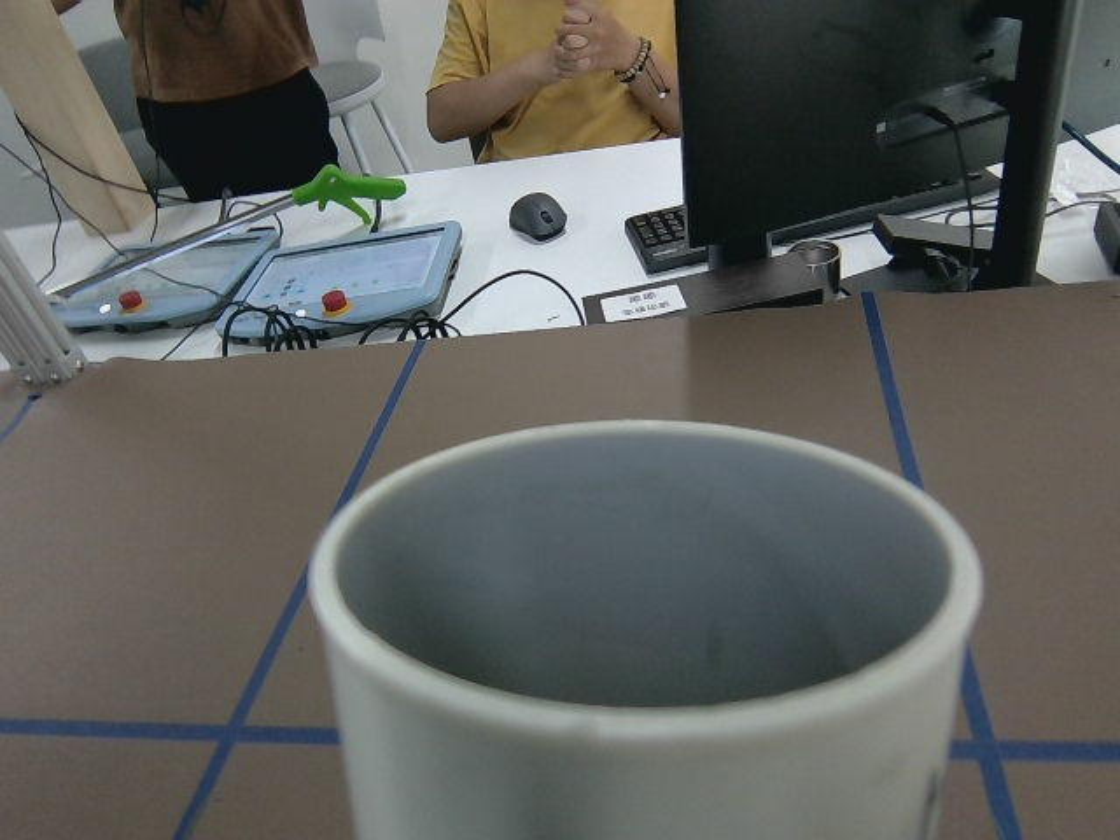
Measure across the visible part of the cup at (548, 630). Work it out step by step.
Physical size ≈ 7.4 cm
Opposite edges: (322, 630), (968, 630)
Size in pixels = 968 − 322 = 646 px
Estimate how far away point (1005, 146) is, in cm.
75.0
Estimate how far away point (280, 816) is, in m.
0.420
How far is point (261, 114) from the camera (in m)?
1.670
